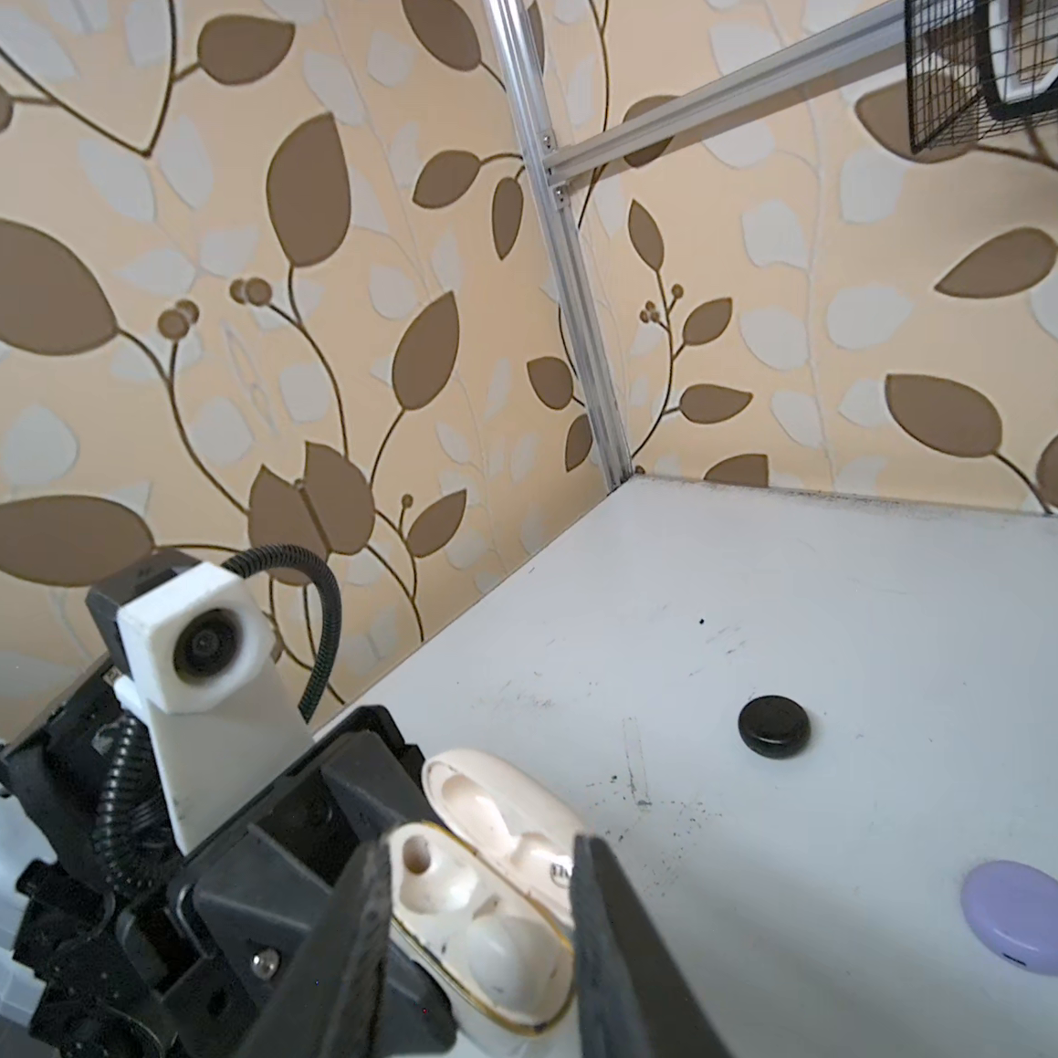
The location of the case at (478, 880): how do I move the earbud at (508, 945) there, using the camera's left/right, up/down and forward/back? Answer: Left 0.6cm, up 0.7cm, forward 1.0cm.
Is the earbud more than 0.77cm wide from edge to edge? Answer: Yes.
